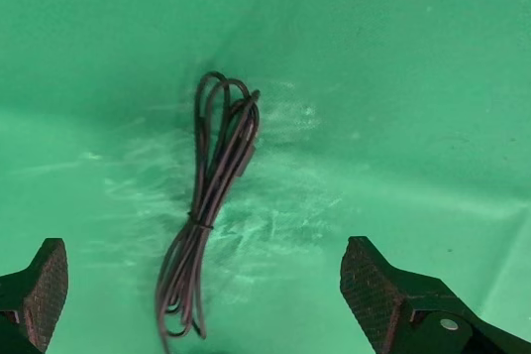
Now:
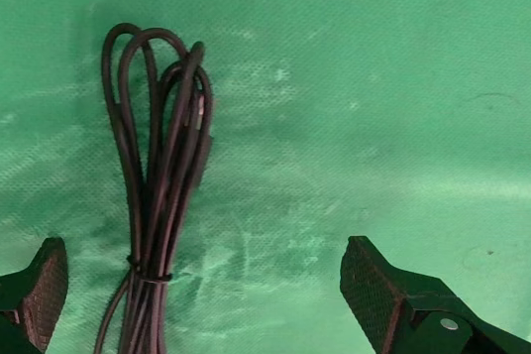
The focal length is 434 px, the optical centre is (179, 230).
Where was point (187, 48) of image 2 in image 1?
[249, 92]
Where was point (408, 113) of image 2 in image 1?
[393, 144]
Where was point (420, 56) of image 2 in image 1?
[404, 107]
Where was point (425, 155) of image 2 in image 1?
[404, 173]
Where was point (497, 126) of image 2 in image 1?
[457, 160]
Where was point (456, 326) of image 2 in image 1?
on the gripper
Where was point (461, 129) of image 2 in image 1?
[430, 159]
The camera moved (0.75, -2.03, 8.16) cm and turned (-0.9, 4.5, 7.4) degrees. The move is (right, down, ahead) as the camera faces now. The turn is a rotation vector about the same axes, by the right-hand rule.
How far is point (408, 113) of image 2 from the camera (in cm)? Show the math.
Same point in image 1: (393, 144)
Lens distortion: small
Corrected for the turn = (393, 144) rotated by (0.9, -4.5, -7.4) degrees = (340, 116)
Disparity in x = 340 − 408 = -68 px
Pixels from centre = 340 − 179 = 161 px
Depth = (focal length × move right − pixels from centre × move ahead) ÷ disparity = (434 × 0.75 − 161 × 8.16) ÷ (-68) = (325.5 − 1313.76) ÷ (-68) = -988.26 ÷ (-68) = 14.5 cm
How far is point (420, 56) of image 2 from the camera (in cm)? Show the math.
Same point in image 1: (404, 107)
Lens distortion: small
Corrected for the turn = (404, 107) rotated by (0.9, -4.5, -7.4) degrees = (346, 79)
Disparity in x = 346 − 420 = -74 px
Pixels from centre = 346 − 179 = 167 px
Depth = (focal length × move right − pixels from centre × move ahead) ÷ disparity = (434 × 0.75 − 167 × 8.16) ÷ (-74) = (325.5 − 1362.72) ÷ (-74) = -1037.22 ÷ (-74) = 14.0 cm
